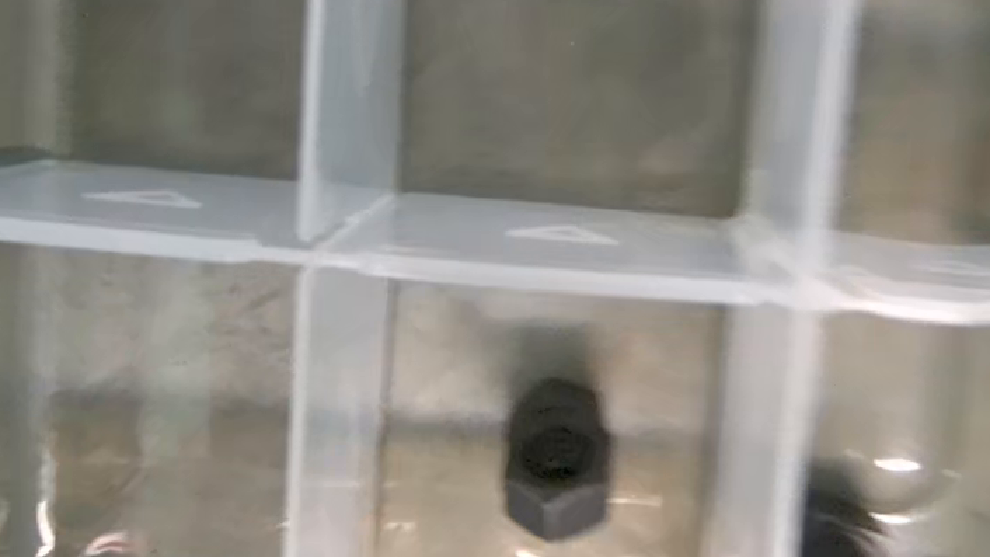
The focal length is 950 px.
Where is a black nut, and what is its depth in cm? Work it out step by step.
Location: (558, 442)
Endpoints: (558, 380), (558, 539)
Apparent size = 539 - 380 = 159 px
True size ≈ 2.7 cm
Depth = focal length × true size / apparent size = 950 × 2.7 / 159 = 16.1 cm
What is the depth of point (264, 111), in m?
0.17
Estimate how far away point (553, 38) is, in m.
0.17
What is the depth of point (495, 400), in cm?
17.7
